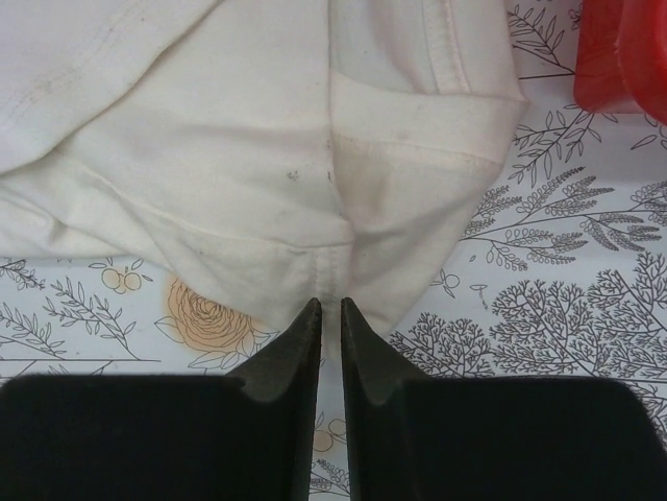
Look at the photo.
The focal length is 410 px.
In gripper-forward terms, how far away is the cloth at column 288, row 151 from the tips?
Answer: 1.6 inches
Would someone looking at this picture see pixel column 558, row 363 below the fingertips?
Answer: yes
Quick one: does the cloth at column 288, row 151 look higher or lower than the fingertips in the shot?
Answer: higher
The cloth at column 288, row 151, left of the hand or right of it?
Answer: left
